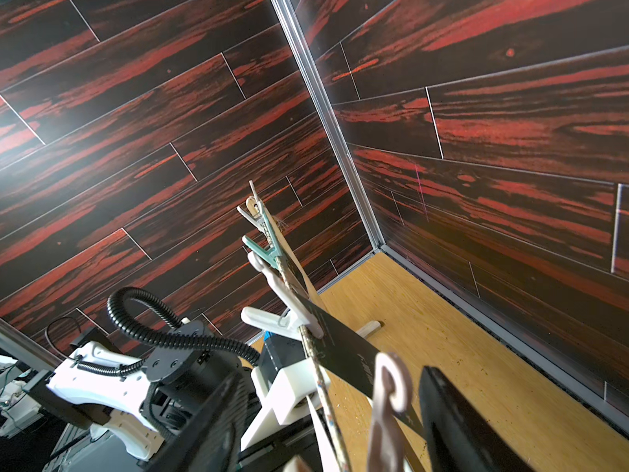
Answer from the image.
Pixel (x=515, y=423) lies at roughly 43.0 centimeters from the camera.
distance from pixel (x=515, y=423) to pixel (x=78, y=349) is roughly 68.4 centimeters
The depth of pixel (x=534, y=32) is 23.4 centimeters.
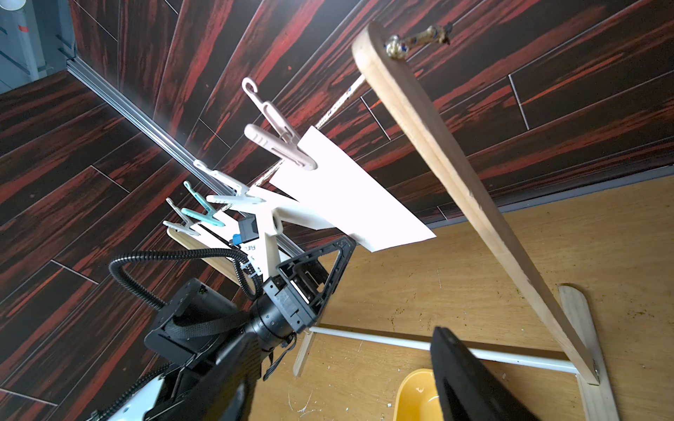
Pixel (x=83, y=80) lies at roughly 72.4 centimeters from the camera.
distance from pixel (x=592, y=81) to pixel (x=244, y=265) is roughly 55.7 centimeters
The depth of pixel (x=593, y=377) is 28.0 centimeters.
